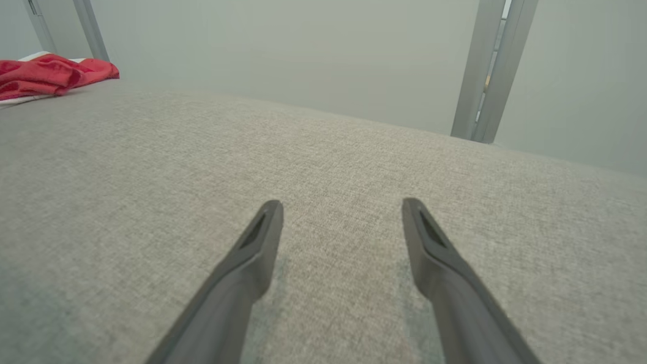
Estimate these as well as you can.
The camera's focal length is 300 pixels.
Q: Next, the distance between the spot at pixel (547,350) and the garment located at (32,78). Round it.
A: 48cm
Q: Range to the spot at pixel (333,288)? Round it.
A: 11cm
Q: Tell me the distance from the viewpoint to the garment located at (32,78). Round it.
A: 32cm
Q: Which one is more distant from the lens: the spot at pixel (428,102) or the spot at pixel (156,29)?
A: the spot at pixel (156,29)
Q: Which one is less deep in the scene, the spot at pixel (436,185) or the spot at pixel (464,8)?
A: the spot at pixel (436,185)
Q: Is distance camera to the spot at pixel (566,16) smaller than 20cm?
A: no
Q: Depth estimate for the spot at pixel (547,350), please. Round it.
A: 9cm
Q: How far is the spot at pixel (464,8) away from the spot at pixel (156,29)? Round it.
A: 69cm
